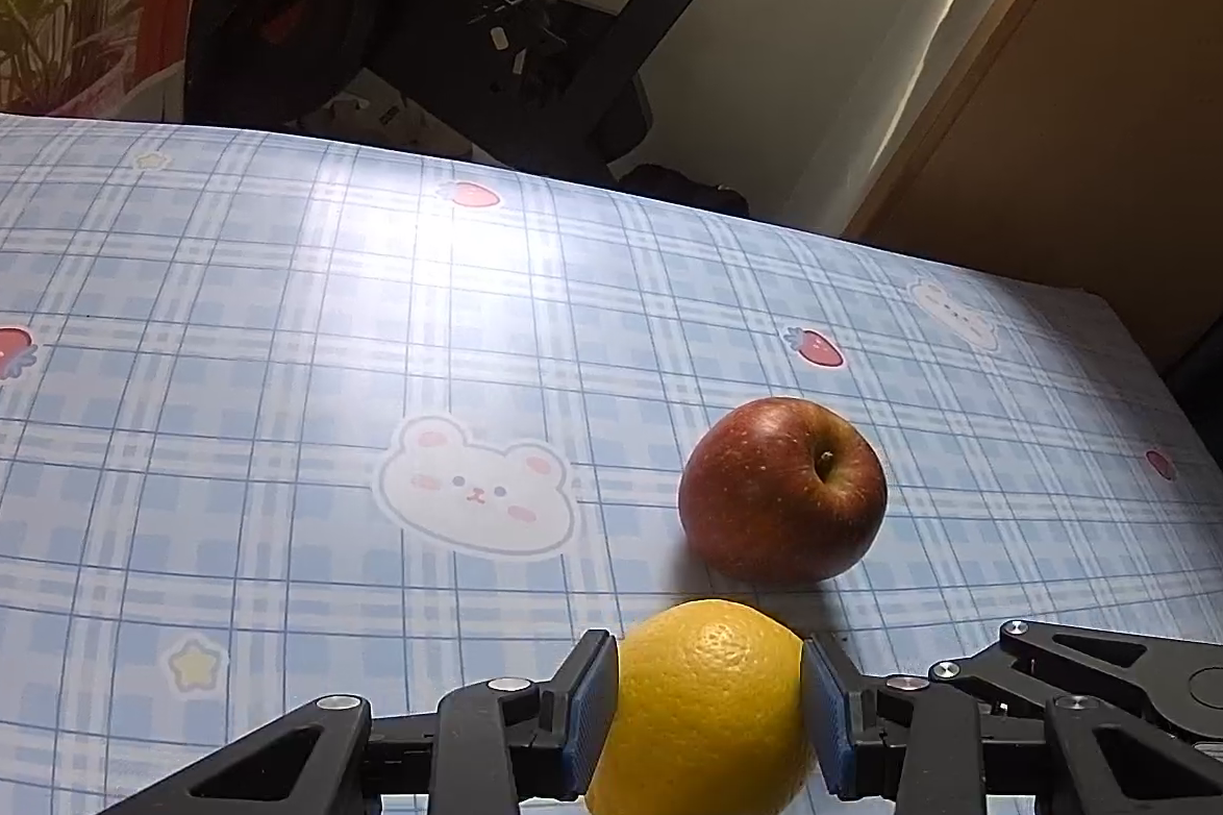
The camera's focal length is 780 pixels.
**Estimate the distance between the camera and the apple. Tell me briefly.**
9.0 inches.

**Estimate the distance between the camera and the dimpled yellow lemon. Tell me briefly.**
5.7 inches.

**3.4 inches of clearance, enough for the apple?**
Yes.

